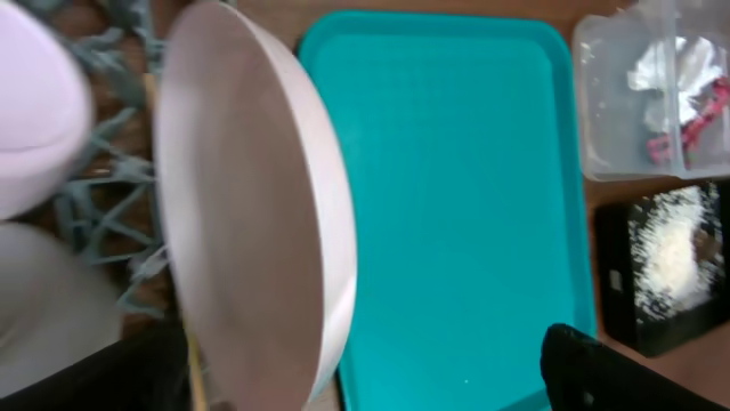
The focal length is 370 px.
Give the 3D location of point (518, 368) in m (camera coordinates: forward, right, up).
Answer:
(0.396, 0.164, -0.173)

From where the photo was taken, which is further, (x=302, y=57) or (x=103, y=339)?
(x=302, y=57)

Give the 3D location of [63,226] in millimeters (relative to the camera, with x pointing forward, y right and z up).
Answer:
(237, -195, -13)

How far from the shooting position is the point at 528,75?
0.395m

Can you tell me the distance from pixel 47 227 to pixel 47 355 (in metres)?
0.116

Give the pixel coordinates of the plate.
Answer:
(246,206)

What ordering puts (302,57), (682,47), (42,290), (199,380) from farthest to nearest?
(682,47)
(302,57)
(199,380)
(42,290)

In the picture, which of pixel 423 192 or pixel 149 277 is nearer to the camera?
pixel 149 277

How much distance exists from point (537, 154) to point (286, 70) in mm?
351

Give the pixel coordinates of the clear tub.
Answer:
(639, 103)

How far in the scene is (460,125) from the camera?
1.193 feet

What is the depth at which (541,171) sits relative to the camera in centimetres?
40.4

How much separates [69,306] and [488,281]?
0.338m

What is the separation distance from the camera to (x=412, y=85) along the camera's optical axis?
1.124ft

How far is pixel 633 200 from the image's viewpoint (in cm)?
46.5

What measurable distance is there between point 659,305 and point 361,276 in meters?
0.430

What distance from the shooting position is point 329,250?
0.362 feet

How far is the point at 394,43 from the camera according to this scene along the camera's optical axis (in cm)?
33.5

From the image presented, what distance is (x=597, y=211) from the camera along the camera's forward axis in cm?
44.1
